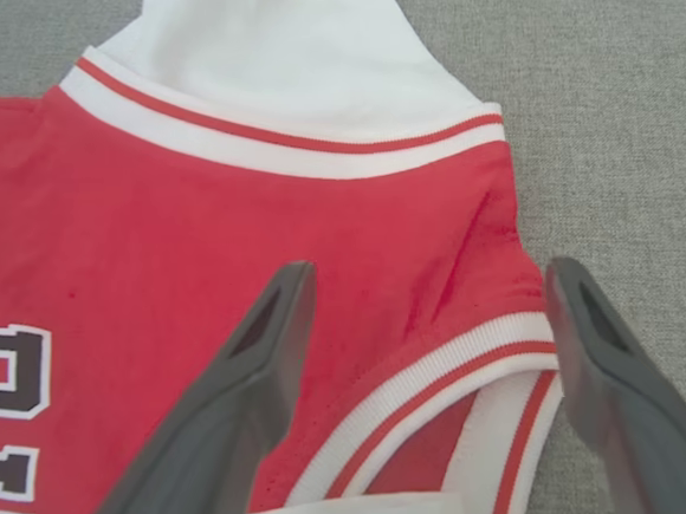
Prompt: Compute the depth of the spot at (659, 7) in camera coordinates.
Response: 21.0 cm

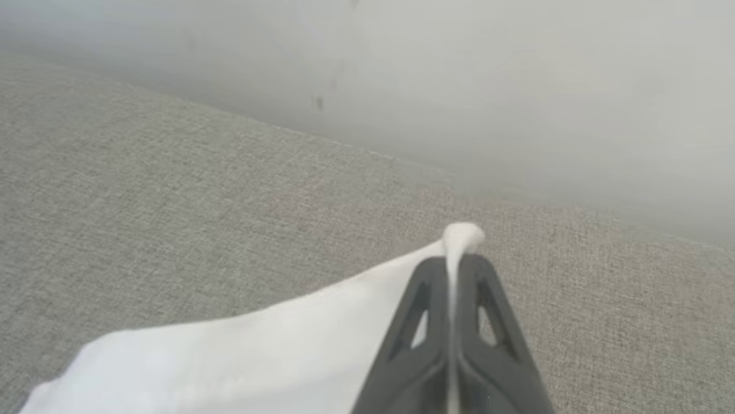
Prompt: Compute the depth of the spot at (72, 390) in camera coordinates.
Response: 16.9 cm

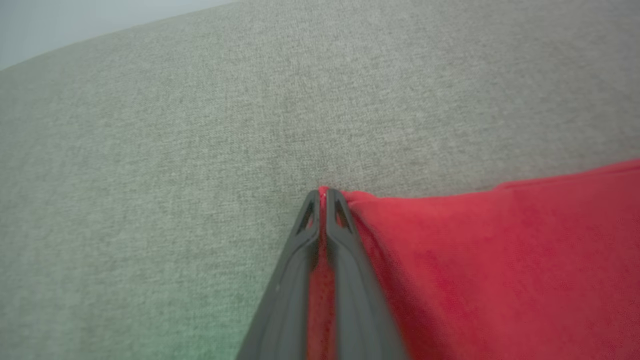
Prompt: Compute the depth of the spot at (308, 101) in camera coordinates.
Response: 11.1 cm

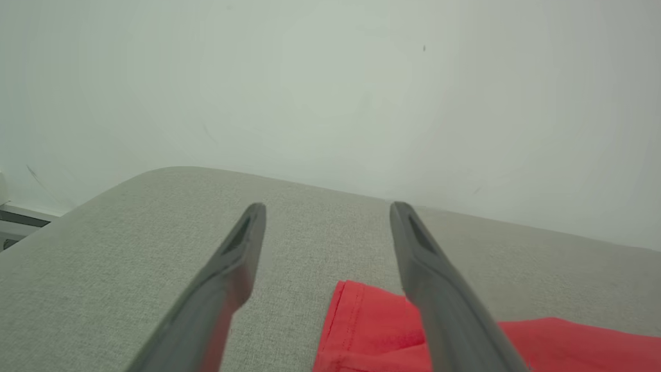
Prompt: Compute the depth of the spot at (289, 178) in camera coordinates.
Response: 67.0 cm

